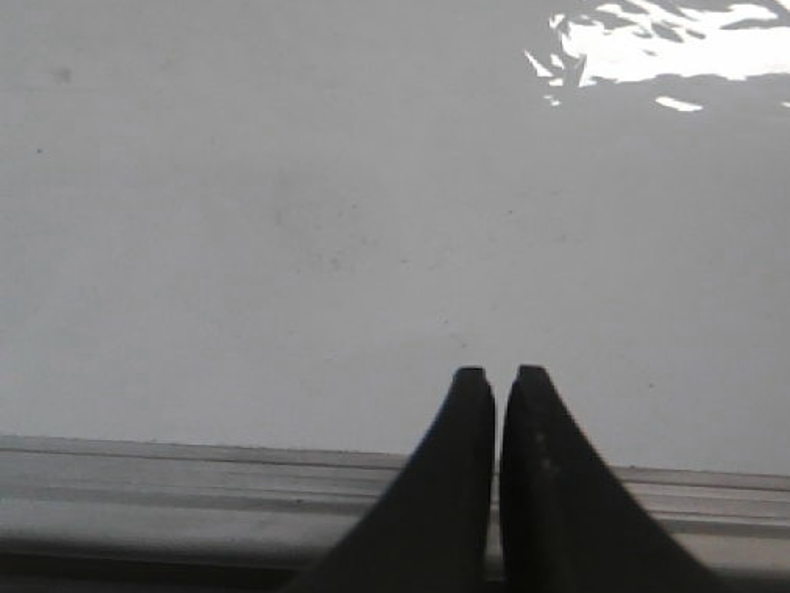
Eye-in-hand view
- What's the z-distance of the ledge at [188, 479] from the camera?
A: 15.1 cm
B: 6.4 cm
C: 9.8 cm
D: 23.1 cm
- A
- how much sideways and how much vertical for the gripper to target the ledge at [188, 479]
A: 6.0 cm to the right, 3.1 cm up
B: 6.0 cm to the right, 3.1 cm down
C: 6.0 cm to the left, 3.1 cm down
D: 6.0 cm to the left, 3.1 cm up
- C
